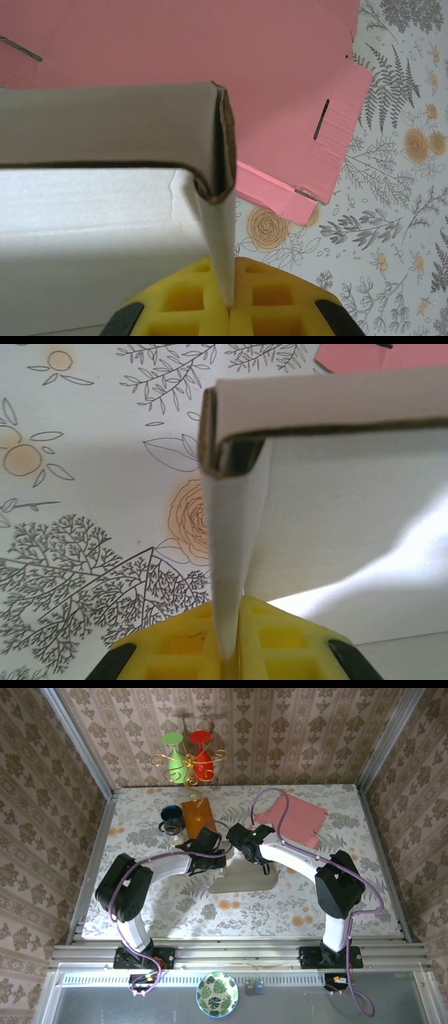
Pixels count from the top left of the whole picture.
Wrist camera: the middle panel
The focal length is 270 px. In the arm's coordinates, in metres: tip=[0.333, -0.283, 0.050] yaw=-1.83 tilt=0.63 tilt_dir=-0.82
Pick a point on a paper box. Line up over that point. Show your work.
Paper box: at (336, 505)
Where the gripper would land: (204, 592)
Error right in the picture ≈ 0.050 m
Error up in the picture ≈ 0.038 m
Picture right, in the arm's axes = (cos(yaw), sin(yaw)) = (cos(-1.83), sin(-1.83)) = (-0.256, -0.967)
Picture up, in the arm's axes = (-sin(yaw), cos(yaw)) = (0.967, -0.256)
Move = error right × picture right + error up × picture up = 0.050 × (-0.256, -0.967) + 0.038 × (0.967, -0.256) = (0.024, -0.058) m
Target = tip + move = (0.333, -0.283) + (0.024, -0.058) = (0.357, -0.341) m
Distance to move = √(0.024² + (-0.058)²) = 0.063 m
Already lined up (within 0.02 m)? 0.063 ≥ 0.02, so no
